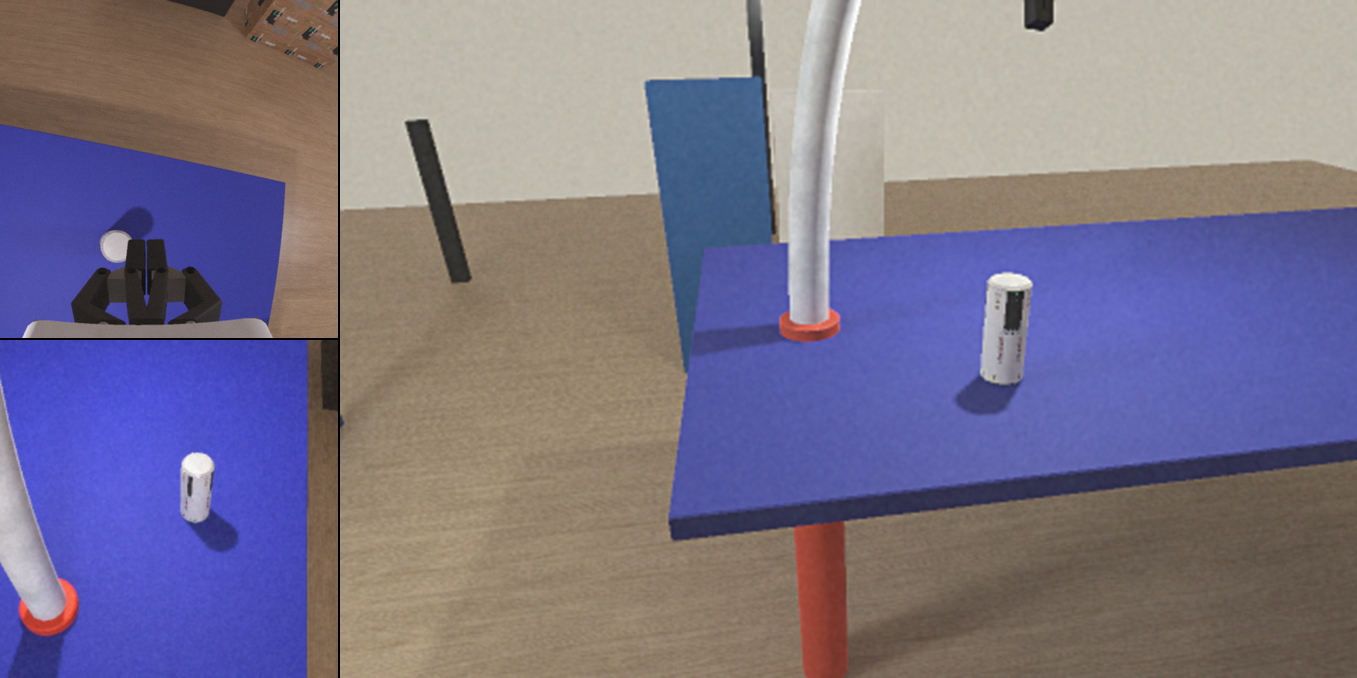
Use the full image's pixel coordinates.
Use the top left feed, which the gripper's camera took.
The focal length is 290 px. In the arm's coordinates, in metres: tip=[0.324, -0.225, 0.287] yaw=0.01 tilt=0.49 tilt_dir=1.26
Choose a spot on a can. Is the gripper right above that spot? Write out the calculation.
Can: at (115, 245)
Where the gripper would land: (116, 240)
Offset right in the image ≈ -0.003 m
Offset up in the image ≈ -0.009 m
Image right, in the arm's axes = (cos(yaw), sin(yaw)) = (cos(0.01), sin(0.01)) = (1.000, 0.010)
Image up, in the arm's axes = (-sin(yaw), cos(yaw)) = (-0.010, 1.000)
Move = offset right · image right + offset up · image up = -0.003 · (1.000, 0.010) + (-0.009) · (-0.010, 1.000) = (-0.003, -0.009) m
Target = tip + move = (0.324, -0.225) + (-0.003, -0.009) = (0.321, -0.234) m
Length of the move = √((-0.003)² + (-0.009)²) = 0.009 m
Lined up (within 0.02 m)? 0.009 < 0.02, so yes
